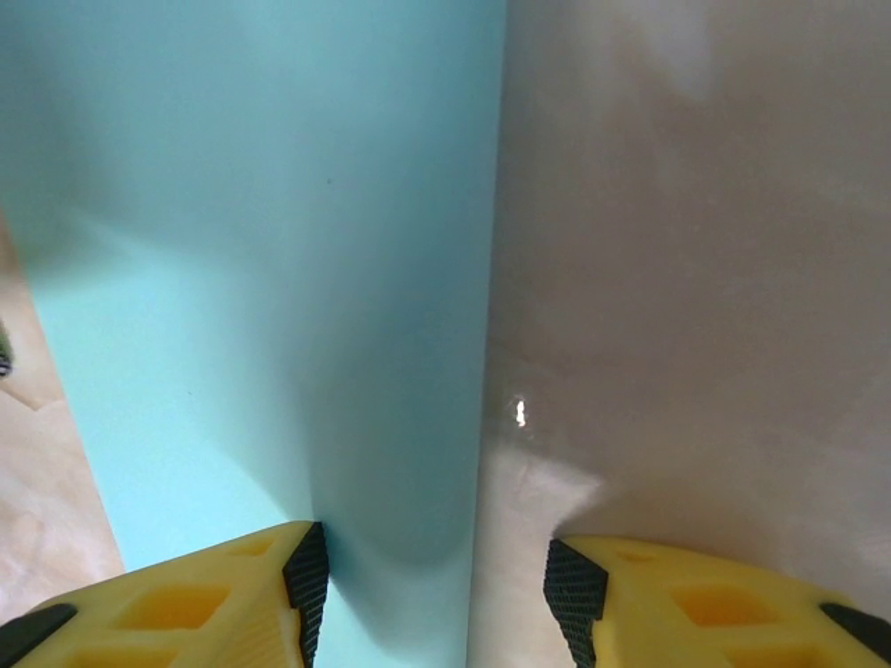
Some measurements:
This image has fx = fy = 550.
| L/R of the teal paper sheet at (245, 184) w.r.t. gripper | left |
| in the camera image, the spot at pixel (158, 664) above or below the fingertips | below |
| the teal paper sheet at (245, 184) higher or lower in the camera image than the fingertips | higher |
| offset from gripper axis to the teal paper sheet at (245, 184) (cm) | left: 3, up: 6 |
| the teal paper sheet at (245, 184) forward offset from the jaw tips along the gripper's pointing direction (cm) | 1 |
